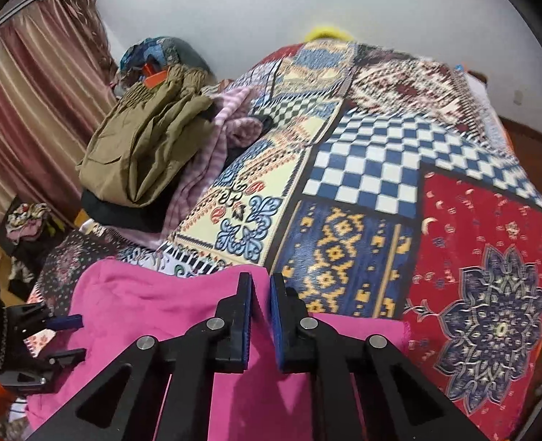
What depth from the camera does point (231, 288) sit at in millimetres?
128

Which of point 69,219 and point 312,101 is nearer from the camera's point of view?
point 312,101

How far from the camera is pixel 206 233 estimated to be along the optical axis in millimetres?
196

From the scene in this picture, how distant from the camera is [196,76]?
257mm

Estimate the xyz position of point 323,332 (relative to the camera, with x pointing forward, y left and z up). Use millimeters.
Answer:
(69, -19, -38)

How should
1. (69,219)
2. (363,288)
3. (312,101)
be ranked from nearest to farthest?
1. (363,288)
2. (312,101)
3. (69,219)

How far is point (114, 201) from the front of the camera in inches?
8.25

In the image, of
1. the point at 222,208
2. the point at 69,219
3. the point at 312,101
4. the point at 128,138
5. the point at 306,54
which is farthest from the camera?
the point at 69,219

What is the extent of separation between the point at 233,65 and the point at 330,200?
162.2cm

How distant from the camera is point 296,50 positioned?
46.5 centimetres

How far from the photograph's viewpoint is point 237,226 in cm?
18.0

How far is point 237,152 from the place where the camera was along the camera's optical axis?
0.319 metres

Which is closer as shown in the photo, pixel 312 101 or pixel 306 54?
pixel 312 101

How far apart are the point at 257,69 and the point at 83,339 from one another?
642mm

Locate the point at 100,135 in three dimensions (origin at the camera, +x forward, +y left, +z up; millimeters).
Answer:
(269, 277, 144)

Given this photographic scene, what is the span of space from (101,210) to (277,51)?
1.992 feet

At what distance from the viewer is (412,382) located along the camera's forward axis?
4.3 centimetres

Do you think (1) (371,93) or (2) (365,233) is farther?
(1) (371,93)

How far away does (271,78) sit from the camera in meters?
0.436

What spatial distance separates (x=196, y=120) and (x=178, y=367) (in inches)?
9.78

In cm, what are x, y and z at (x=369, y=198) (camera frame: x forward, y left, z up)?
(15.2, -7.2, 1.6)

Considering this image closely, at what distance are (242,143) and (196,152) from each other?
0.295ft

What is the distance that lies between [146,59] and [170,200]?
160.8cm
